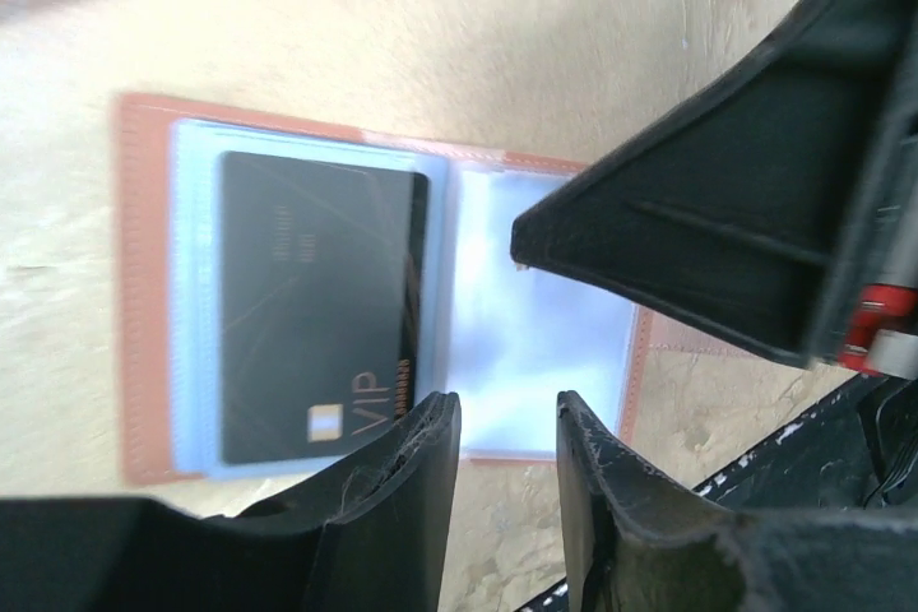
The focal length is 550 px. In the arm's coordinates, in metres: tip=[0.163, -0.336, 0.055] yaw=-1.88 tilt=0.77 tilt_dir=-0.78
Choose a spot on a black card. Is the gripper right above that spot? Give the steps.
Black card: pixel (321, 219)
Going straight down, the gripper lands at: (461, 365)
Offset right in the image ≈ -0.043 m
Offset up in the image ≈ 0.049 m
Image right, in the arm's axes = (cos(yaw), sin(yaw)) = (cos(-1.88), sin(-1.88)) = (-0.304, -0.953)
Image up, in the arm's axes = (-sin(yaw), cos(yaw)) = (0.953, -0.304)
Move = offset right * image right + offset up * image up = -0.043 * (-0.304, -0.953) + 0.049 * (0.953, -0.304) = (0.060, 0.026) m
Target = tip + move = (0.163, -0.336) + (0.060, 0.026) = (0.223, -0.310) m
Distance to move = sqrt(0.060^2 + 0.026^2) = 0.065 m
Lined up (within 0.02 m)? 0.065 >= 0.02, so no
